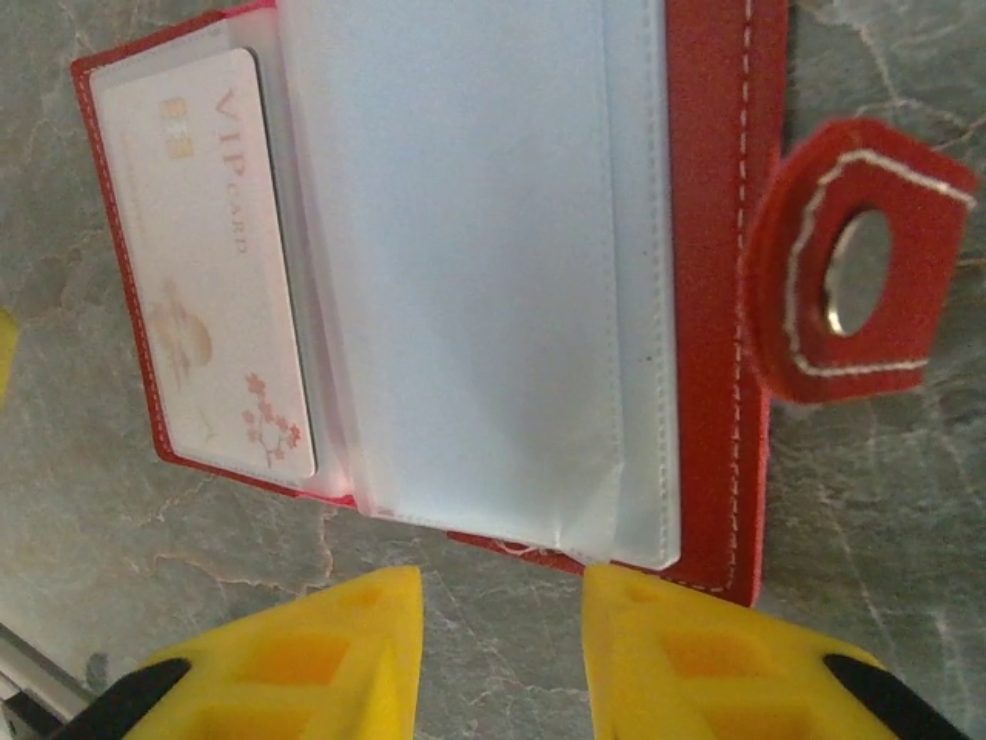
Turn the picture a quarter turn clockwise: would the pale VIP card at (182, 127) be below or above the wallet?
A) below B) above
B
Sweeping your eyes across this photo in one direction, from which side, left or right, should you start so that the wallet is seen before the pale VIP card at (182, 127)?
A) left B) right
B
